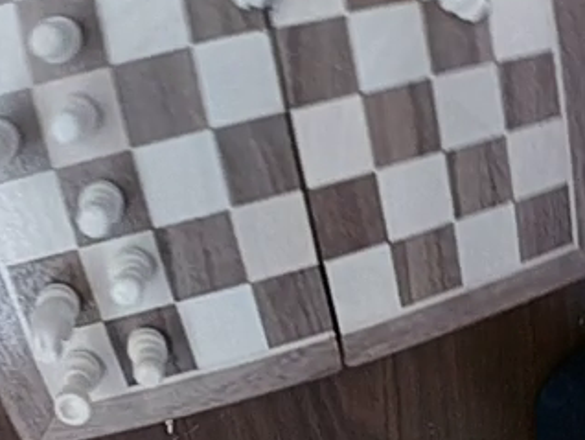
larger camera distance the spot at pixel 508,133 or the spot at pixel 201,57	The spot at pixel 508,133
depth reading for the spot at pixel 238,175	22.8 centimeters
the spot at pixel 2,35 z-depth	19.7 centimeters
the spot at pixel 508,133 distance from the spot at pixel 238,175	11.4 centimeters
3D dist the spot at pixel 65,151 to the spot at pixel 201,57	5.9 centimeters
